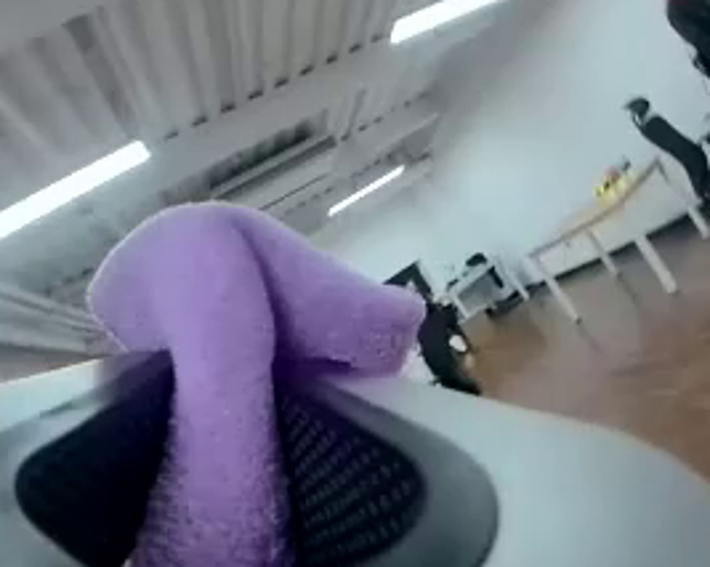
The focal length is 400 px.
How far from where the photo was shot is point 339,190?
15.852 feet

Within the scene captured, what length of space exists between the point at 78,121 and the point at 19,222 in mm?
773

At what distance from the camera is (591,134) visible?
3.341 meters

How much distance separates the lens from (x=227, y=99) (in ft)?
8.421

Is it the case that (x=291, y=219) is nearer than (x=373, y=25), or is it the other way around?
(x=373, y=25)

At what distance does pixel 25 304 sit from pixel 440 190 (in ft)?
16.200

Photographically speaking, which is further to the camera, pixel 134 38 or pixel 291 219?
pixel 291 219

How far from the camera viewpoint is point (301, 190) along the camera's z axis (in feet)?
14.563

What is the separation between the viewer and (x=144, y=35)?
5.348 feet

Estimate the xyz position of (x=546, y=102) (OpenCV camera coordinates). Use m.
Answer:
(1.842, -1.508, 3.478)

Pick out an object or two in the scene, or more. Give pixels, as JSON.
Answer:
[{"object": "cloth", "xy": [216, 496]}]

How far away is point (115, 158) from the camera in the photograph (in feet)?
5.261

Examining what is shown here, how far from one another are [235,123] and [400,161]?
2.824m

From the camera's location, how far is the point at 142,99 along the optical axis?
80.52 inches

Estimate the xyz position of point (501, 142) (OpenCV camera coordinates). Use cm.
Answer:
(161.6, -139.7, 421.1)

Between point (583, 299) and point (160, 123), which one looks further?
point (583, 299)

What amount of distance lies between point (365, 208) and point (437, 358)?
295.0 centimetres

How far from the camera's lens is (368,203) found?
5.175 metres
